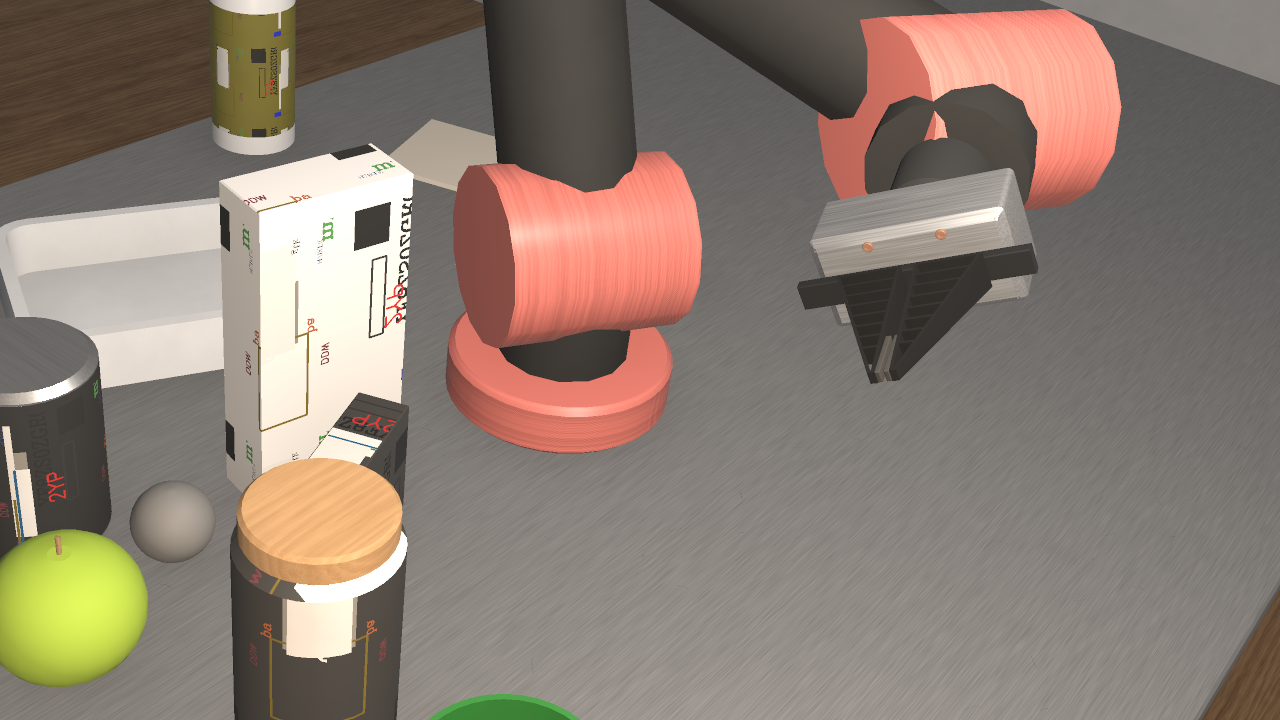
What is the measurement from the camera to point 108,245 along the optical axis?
3.269 feet

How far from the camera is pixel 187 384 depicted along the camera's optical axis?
0.91m

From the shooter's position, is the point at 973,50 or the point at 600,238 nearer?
the point at 973,50

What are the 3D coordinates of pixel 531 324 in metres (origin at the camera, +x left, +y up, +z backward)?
(0.062, 0.020, -0.853)

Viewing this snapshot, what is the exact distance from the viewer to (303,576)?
1.965 ft

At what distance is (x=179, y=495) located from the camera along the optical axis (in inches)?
30.07

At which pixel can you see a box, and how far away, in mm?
(310,300), 766 mm

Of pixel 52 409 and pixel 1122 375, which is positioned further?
pixel 1122 375

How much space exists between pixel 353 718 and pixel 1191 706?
44.5 cm

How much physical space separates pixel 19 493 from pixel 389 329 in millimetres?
205

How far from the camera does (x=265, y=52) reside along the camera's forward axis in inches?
43.92

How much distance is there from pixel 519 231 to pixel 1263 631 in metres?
1.60

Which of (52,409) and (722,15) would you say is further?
(722,15)

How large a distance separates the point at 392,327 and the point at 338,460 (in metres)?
0.18

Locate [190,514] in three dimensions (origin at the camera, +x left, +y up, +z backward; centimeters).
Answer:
(23.0, -7.9, -76.2)

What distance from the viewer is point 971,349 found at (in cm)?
106.6

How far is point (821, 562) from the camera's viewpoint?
2.798 feet

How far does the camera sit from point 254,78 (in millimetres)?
1124
